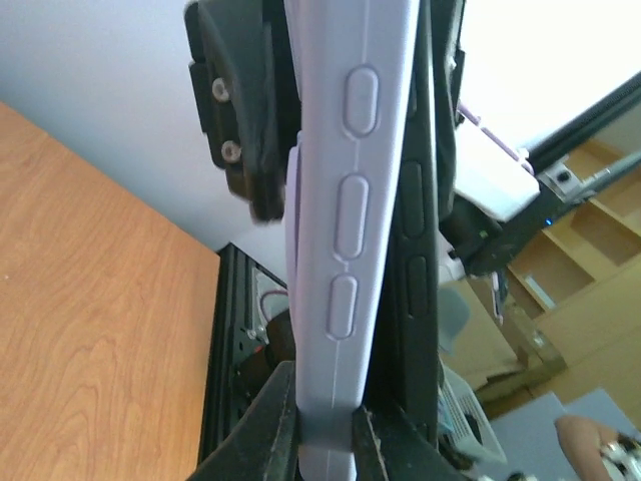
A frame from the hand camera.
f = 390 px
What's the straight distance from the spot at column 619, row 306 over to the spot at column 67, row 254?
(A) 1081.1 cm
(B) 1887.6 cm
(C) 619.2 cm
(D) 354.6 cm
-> D
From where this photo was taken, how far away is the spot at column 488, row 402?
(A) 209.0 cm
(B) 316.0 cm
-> B
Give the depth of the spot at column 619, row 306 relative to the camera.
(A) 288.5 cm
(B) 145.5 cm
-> A
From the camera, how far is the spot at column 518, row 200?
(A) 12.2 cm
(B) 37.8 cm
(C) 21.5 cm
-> B
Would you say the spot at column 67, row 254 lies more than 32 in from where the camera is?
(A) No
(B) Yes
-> A
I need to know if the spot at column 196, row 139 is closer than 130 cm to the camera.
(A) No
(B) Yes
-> B
